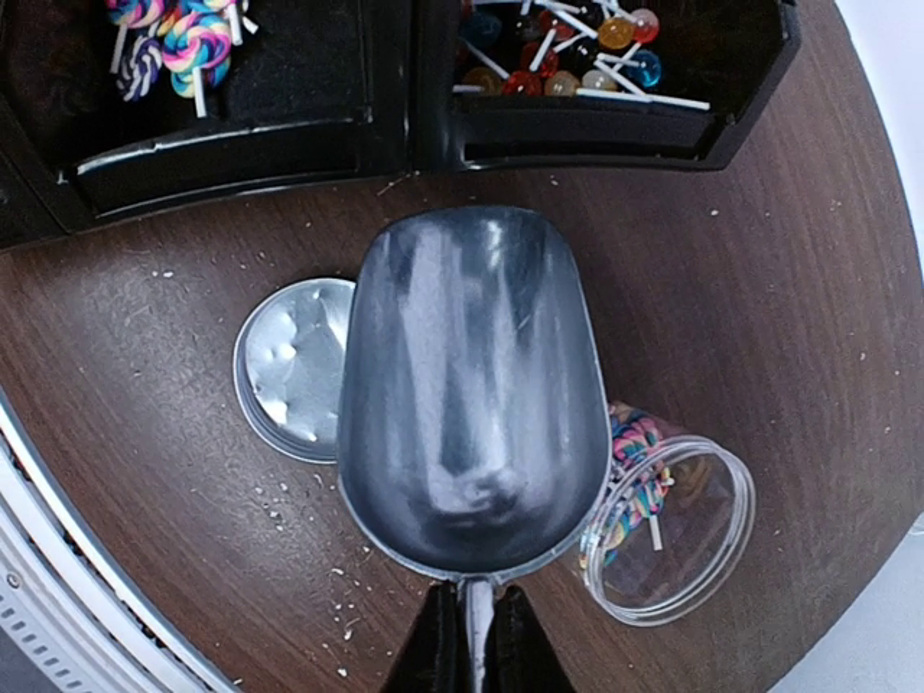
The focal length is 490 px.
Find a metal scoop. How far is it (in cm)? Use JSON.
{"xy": [472, 436], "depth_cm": 10.6}
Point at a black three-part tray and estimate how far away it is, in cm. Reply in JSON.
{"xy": [380, 114], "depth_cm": 12.5}
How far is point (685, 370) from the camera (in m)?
0.281
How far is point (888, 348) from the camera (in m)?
0.352
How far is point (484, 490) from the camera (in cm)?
10.1
